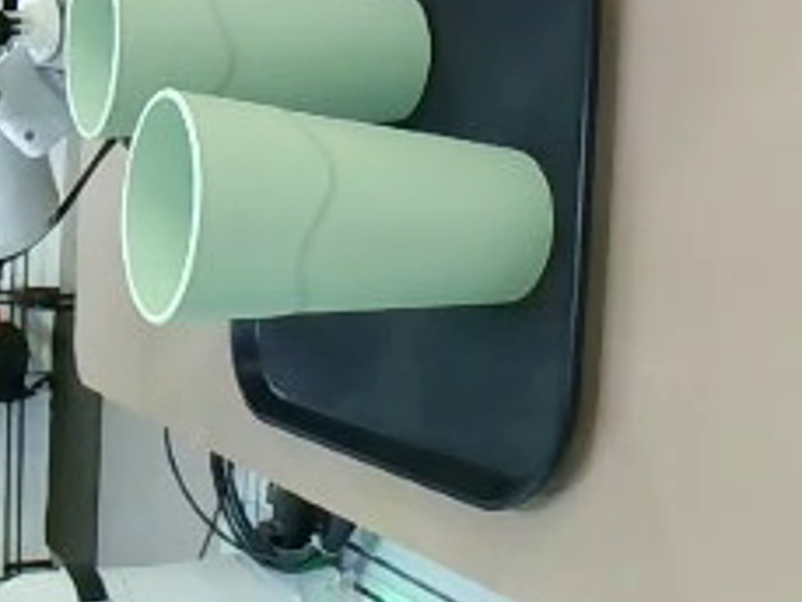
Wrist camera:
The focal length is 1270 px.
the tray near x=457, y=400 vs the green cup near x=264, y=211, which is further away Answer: I'd go with the tray.
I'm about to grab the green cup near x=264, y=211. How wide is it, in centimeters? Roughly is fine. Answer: About 7 centimeters across.
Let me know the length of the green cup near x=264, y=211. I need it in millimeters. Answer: It's about 172 millimeters long.
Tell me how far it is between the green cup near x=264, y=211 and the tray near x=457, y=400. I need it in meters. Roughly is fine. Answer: About 0.17 meters, straight-line.
